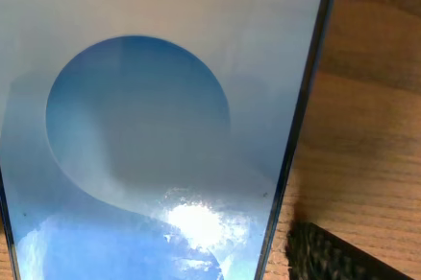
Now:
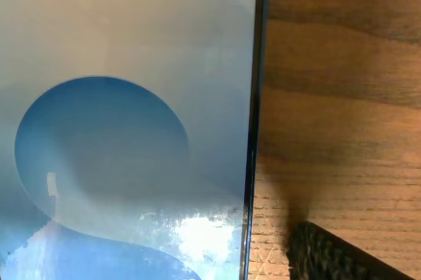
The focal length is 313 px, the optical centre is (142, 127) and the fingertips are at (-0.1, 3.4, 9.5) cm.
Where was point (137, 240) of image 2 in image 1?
[159, 216]
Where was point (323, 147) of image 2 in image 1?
[354, 136]
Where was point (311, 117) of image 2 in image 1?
[346, 103]
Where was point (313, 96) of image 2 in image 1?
[352, 80]
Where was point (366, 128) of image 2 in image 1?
[402, 120]
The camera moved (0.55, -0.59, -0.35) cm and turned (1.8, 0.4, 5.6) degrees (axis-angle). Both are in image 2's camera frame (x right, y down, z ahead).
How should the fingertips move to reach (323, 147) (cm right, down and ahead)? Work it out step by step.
Match in image 1: (354, 136)
Lens distortion: small
With the camera's turn undone = (354, 136) rotated by (-1.8, -0.4, -5.6) degrees = (351, 125)
Parallax in x = 351 - 323 = 28 px
Pixels from centre = 351 - 142 = 209 px
Depth = (focal length × move right - pixels from centre × move ahead) / parallax = (313 × 0.55 - 209 × (-0.35)) / 28 = (172.15 - (-73.15)) / 28 = 245.3 / 28 = 8.8 cm
Right of the camera = (x - centre x) × depth / focal length = (323 - 142) × 8.8 / 313 = 5.1 cm
Down from the camera = (y - centre y) × depth / focal length = (147 - 127) × 8.8 / 313 = 0.6 cm
Offset = (right, down, depth) - fingertips = (5.1, 0.6, 8.8) - (-0.1, 3.4, 9.5) = (5.2, -2.8, -0.7) cm
Would the fingertips close on that exact spot? no
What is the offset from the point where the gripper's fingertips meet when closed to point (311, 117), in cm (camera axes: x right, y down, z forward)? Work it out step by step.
Match in image 1: (346, 103)
Lens distortion: small
With the camera's turn undone = (346, 103) rotated by (-1.8, -0.4, -5.6) degrees = (340, 93)
Parallax in x = 340 - 311 = 29 px
Pixels from centre = 340 - 142 = 198 px
Depth = (focal length × move right - pixels from centre × move ahead) / parallax = (313 × 0.55 - 198 × (-0.35)) / 29 = (172.15 - (-69.3)) / 29 = 241.45 / 29 = 8.3 cm
Right of the camera = (x - centre x) × depth / focal length = (311 - 142) × 8.3 / 313 = 4.5 cm
Down from the camera = (y - centre y) × depth / focal length = (117 - 127) × 8.3 / 313 = -0.3 cm
Offset = (right, down, depth) - fingertips = (4.5, -0.3, 8.3) - (-0.1, 3.4, 9.5) = (4.6, -3.7, -1.2) cm
Would the fingertips close on that exact spot? no
